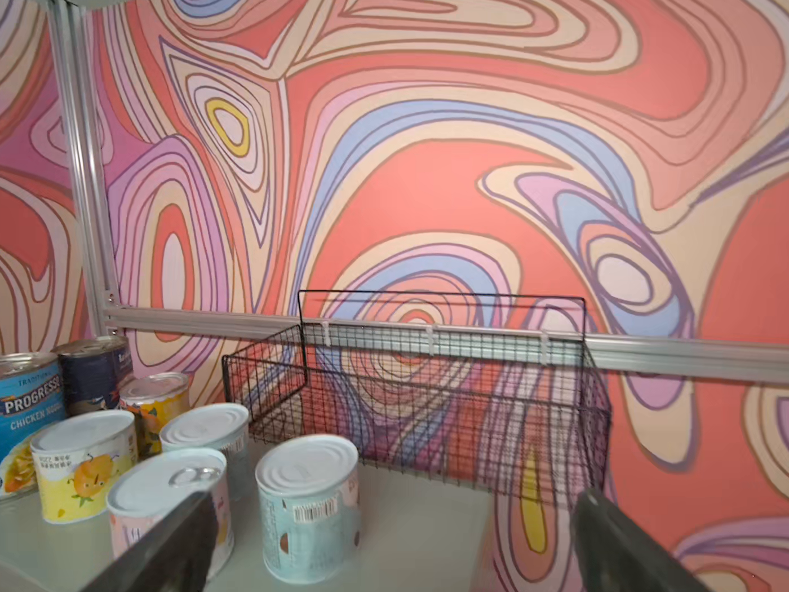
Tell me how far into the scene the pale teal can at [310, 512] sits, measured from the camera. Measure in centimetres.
Its depth is about 25.5 centimetres.
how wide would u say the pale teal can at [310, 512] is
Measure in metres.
It's about 0.068 metres across.
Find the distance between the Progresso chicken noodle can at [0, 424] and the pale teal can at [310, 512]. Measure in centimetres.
Somewhere around 31.8 centimetres.
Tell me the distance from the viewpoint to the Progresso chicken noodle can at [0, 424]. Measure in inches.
The depth is 13.6 inches.
